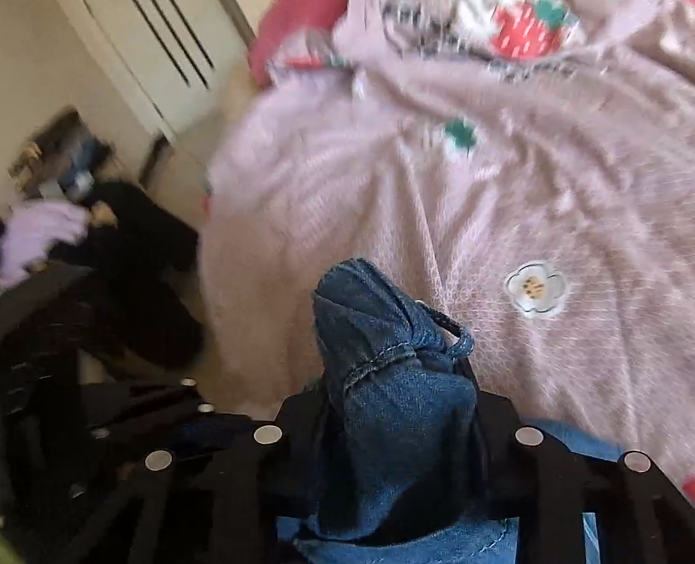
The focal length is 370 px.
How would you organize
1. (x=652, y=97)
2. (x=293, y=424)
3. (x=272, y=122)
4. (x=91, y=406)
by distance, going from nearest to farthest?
(x=293, y=424), (x=91, y=406), (x=652, y=97), (x=272, y=122)

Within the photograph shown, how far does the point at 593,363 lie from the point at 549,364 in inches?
0.85

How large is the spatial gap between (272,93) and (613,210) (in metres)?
0.350

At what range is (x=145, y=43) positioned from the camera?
1.799 m

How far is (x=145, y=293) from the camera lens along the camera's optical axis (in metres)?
0.851

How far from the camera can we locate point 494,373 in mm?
149

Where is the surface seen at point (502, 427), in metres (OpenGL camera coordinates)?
(0.037, -0.036, -0.079)

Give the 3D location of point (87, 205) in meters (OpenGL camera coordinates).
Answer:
(-0.718, 0.201, -0.809)

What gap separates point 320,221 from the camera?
0.846 ft

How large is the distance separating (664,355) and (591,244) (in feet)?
0.245

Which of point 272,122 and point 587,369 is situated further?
point 272,122

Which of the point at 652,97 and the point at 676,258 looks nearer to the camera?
the point at 676,258

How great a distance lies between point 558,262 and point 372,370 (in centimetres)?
13.9

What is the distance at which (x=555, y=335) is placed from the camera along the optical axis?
0.152m

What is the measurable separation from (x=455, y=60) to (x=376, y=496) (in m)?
0.370

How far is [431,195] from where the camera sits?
22.5 cm

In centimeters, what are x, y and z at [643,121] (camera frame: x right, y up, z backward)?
(21.0, 11.9, -18.4)

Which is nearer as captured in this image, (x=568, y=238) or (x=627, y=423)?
(x=627, y=423)

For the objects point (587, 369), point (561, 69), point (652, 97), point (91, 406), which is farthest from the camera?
point (561, 69)

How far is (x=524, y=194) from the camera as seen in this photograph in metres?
0.208

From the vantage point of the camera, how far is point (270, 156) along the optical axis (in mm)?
321

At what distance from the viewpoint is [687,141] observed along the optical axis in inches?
6.22

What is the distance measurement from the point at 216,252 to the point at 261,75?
0.276 metres
